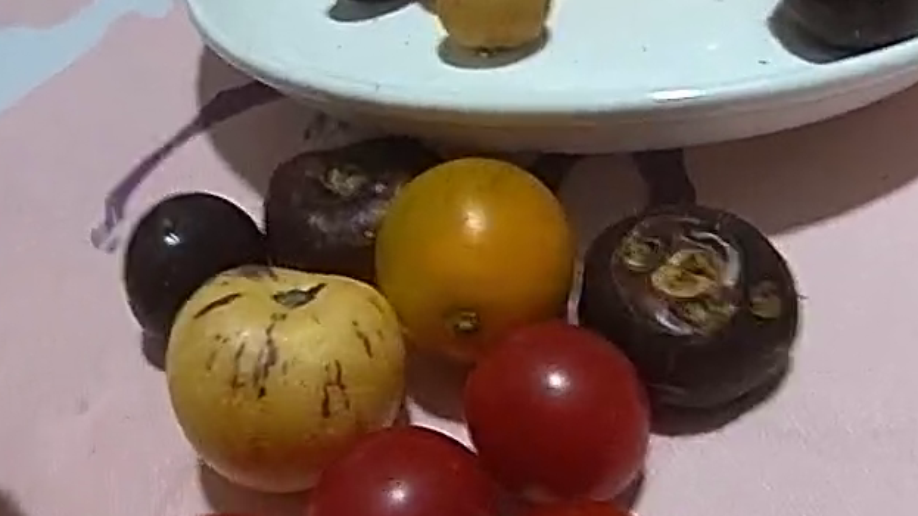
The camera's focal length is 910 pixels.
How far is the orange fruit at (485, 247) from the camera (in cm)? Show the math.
Physical size ≈ 3.4 cm
Opposite edges: (387, 297), (562, 209)
Size in the image = sqrt((562 - 387)^2 + (297 - 209)^2) = 196 px
Distance = focal length * physical size / size in the image = 910 * 3.4 / 196 = 15.8 cm
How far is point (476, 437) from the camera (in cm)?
14.3
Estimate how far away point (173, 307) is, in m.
0.170
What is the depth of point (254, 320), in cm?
13.9
